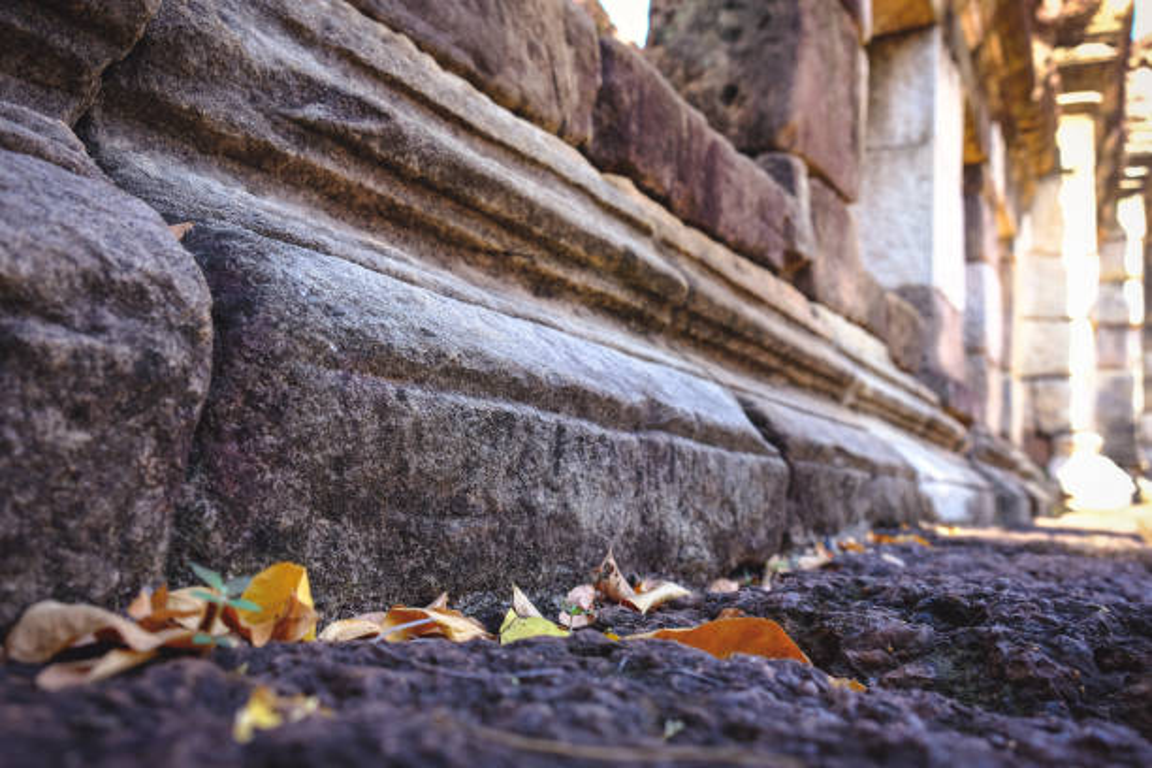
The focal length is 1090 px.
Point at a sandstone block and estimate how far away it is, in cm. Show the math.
Pixel: (450, 439)
Edge pixels: (213, 394), (778, 507)
Size in pixels = √((778 - 213)² + (507 - 394)²) = 576 px
Actual size ≈ 48.0 cm
Depth = focal length · actual size / size in pixels = 1090 · 48.0 / 576 = 90.8 cm
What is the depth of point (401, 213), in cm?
105.3
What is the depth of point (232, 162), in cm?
95.6
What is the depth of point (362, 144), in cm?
100.1
